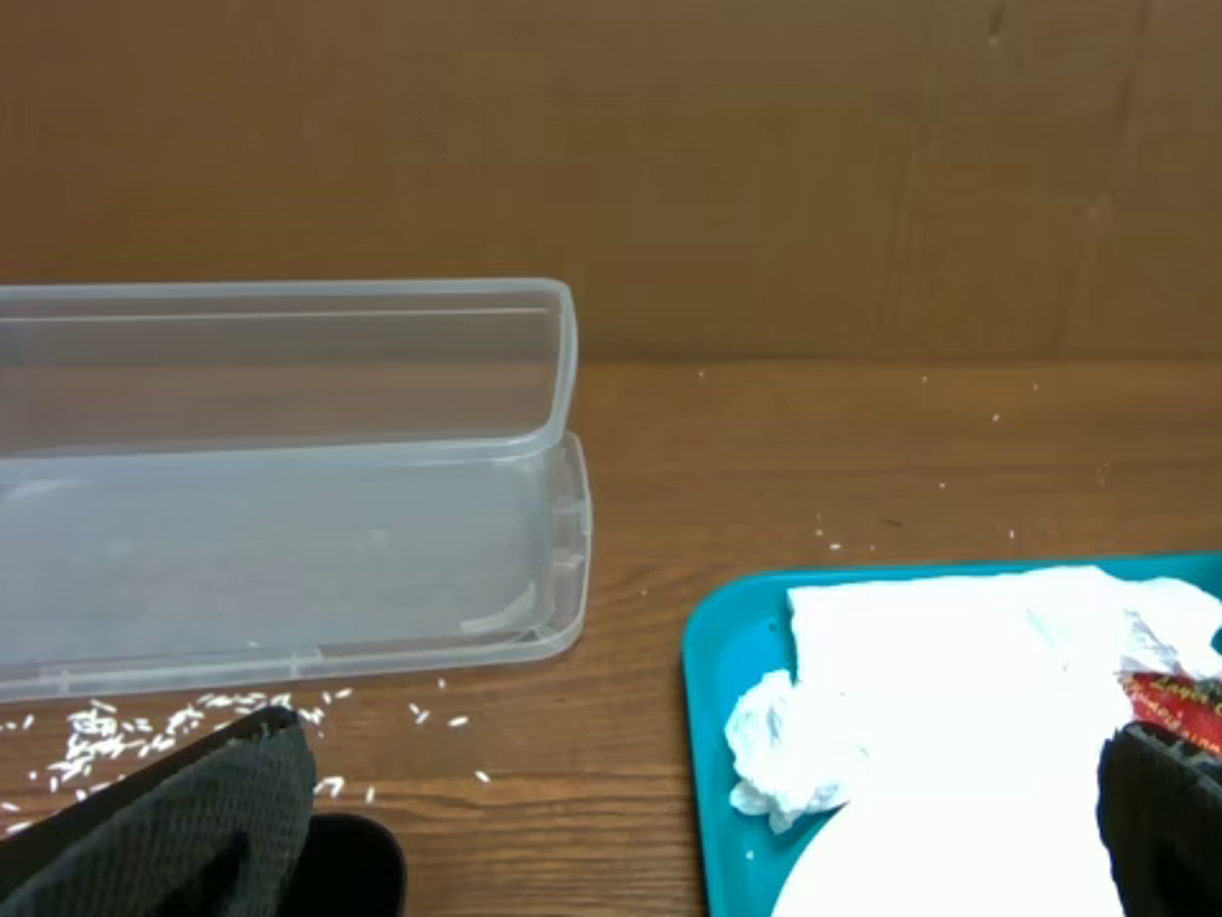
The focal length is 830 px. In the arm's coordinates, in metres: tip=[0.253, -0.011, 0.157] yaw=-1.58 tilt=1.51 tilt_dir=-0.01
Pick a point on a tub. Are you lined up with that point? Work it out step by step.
Tub: pixel (227, 485)
Spot straight below the gripper: below the image
Error right in the image ≈ -0.163 m
Error up in the image ≈ 0.176 m
Image right, in the arm's axes = (cos(yaw), sin(yaw)) = (cos(-1.58), sin(-1.58)) = (-0.009, -1.000)
Image up, in the arm's axes = (-sin(yaw), cos(yaw)) = (1.000, -0.009)
Move = error right × image right + error up × image up = -0.163 × (-0.009, -1.000) + 0.176 × (1.000, -0.009) = (0.177, 0.161) m
New position = tip + move = (0.253, -0.011) + (0.177, 0.161) = (0.430, 0.150) m
Distance to move = √(0.177² + 0.161²) = 0.239 m
Lined up (within 0.02 m)? 0.239 ≥ 0.02, so no
